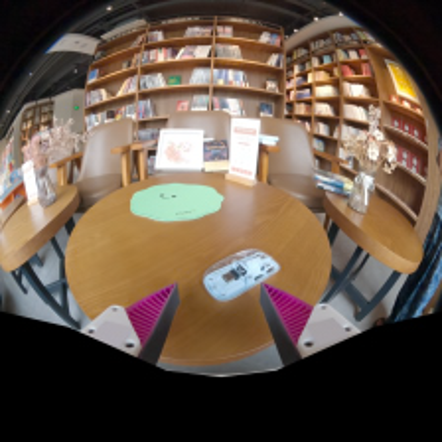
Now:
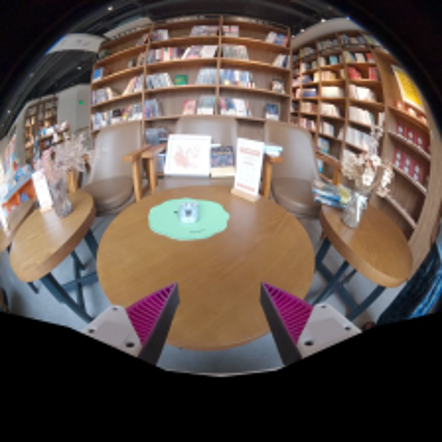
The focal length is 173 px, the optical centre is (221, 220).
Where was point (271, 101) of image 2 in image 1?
[265, 101]
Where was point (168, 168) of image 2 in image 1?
[159, 163]
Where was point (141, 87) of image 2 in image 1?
[135, 88]
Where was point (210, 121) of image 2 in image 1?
[203, 116]
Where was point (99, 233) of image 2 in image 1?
hidden
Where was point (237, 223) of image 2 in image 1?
[233, 205]
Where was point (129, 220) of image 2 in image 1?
[109, 204]
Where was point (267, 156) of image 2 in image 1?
[263, 146]
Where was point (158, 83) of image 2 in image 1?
[152, 84]
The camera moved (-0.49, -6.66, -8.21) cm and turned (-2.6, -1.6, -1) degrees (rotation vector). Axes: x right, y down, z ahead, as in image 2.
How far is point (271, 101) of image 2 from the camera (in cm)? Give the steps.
Same point in image 1: (265, 101)
Lens distortion: too large to triangulate
Depth ~ 185.6 cm
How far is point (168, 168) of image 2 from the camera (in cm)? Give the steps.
Same point in image 1: (159, 163)
Lens distortion: too large to triangulate
Depth ~ 106.4 cm
